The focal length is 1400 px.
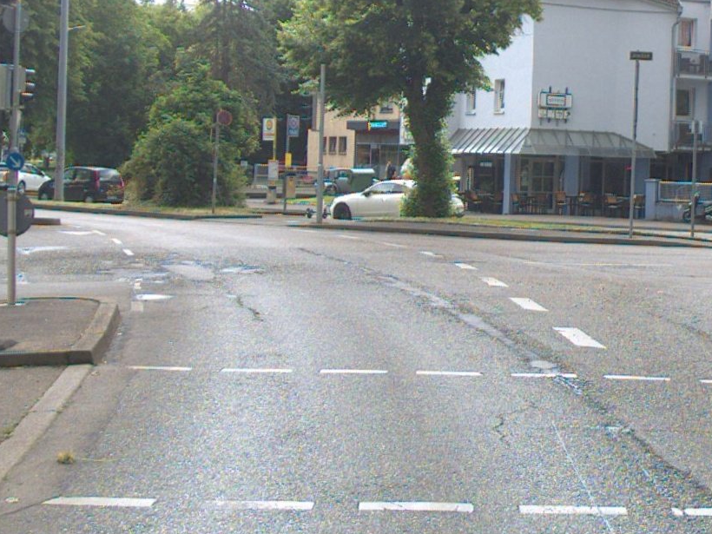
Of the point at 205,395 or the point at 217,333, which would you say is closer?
the point at 205,395

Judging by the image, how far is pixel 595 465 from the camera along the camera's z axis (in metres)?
7.21

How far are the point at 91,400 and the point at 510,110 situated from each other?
4969 centimetres

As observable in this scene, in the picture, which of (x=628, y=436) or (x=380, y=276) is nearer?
(x=628, y=436)

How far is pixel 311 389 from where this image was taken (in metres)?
9.54

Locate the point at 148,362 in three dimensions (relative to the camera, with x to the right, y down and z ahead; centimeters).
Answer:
(-155, 68, 1092)

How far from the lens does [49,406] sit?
8.60 metres

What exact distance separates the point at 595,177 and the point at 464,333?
175 ft

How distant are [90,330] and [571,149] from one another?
46.1 m

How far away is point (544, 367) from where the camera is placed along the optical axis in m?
10.7

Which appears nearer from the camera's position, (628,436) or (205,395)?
(628,436)

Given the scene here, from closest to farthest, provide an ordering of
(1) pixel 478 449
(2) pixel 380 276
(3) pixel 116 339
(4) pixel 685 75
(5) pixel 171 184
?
(1) pixel 478 449
(3) pixel 116 339
(2) pixel 380 276
(5) pixel 171 184
(4) pixel 685 75

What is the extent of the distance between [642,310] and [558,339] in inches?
135

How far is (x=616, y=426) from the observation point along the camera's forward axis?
8298 mm

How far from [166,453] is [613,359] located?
188 inches

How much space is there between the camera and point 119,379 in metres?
9.91

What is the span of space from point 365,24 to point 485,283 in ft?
68.0

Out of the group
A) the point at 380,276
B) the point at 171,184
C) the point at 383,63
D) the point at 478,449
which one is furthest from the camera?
the point at 171,184

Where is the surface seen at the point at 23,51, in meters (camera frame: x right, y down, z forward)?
(-16.21, -10.12, 70.68)

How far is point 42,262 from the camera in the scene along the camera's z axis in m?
21.6

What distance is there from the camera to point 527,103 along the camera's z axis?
184 feet

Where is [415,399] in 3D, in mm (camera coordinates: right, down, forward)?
(394, 829, 9294)

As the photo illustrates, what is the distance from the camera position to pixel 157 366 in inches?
416
